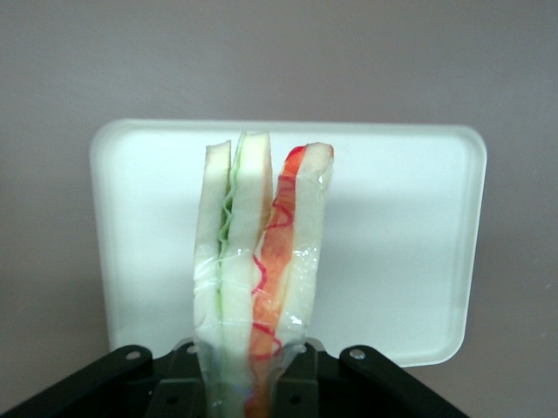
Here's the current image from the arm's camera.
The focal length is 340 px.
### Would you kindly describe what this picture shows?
A dark gripper holds a clear-wrapped item that looks like a sandwich, with pale layers and green and orange-red fillings, above a white rectangular tray on a plain grey-brown surface.

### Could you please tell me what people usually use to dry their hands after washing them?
A towel.

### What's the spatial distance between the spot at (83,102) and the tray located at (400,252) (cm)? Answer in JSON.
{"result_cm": 33.7}

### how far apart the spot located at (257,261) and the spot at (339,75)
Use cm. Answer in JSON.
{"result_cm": 26.4}

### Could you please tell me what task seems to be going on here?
A gripper seems to be picking up a wrapped item from a tray or placing it there.

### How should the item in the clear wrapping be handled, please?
Gently, without squeezing it hard.

